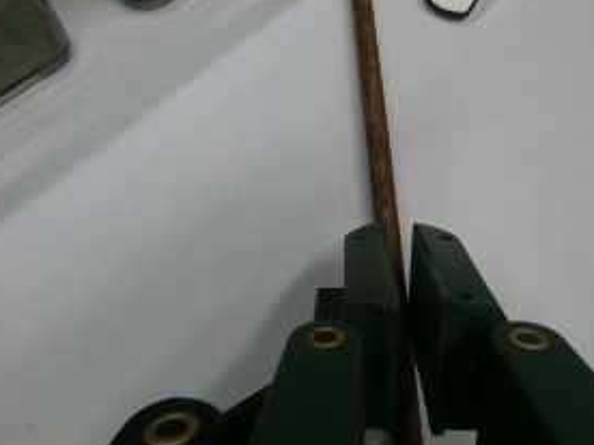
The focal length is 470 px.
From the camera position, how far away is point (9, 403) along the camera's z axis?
10.6 centimetres

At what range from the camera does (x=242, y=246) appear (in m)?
0.121

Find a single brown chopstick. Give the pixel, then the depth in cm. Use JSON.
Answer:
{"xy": [377, 138], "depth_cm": 13.1}

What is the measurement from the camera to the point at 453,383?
7.4 centimetres

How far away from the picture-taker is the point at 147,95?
14.6cm

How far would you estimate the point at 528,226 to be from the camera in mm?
120

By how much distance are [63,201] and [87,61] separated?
50 millimetres

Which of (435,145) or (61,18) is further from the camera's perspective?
(61,18)

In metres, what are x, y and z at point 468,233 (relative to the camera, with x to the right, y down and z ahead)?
(0.046, 0.003, 0.120)

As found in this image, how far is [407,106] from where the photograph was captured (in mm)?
141

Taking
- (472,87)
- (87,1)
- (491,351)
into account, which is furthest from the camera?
(87,1)

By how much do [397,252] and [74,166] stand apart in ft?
0.298

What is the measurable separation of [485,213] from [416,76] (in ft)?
0.171

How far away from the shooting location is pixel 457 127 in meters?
0.137

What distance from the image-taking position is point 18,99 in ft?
0.480

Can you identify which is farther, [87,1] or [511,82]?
[87,1]

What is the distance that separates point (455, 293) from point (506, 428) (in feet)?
0.071

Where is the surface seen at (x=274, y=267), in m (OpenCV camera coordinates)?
(-0.005, 0.011, 0.118)
